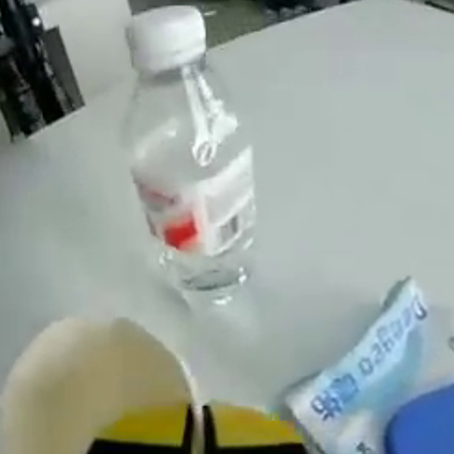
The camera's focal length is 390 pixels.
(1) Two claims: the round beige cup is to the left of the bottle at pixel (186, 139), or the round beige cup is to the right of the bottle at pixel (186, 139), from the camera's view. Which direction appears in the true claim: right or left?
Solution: Left
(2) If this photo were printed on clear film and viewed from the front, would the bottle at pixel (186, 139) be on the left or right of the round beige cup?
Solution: Right
